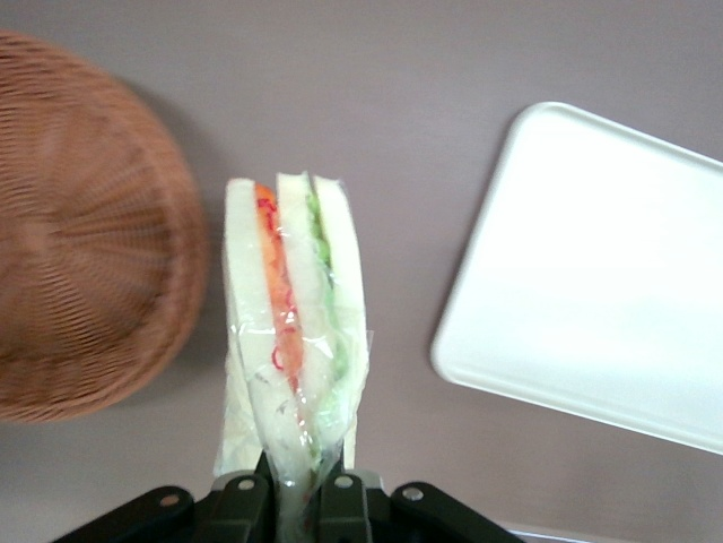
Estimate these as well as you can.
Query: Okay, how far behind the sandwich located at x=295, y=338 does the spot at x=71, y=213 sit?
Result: Depth difference is 229mm.
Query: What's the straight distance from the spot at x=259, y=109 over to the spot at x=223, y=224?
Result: Roughly 101mm.
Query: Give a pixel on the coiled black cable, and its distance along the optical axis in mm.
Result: This image doesn't seem to have a coiled black cable in it.
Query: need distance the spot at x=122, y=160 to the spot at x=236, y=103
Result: My estimate is 102mm.
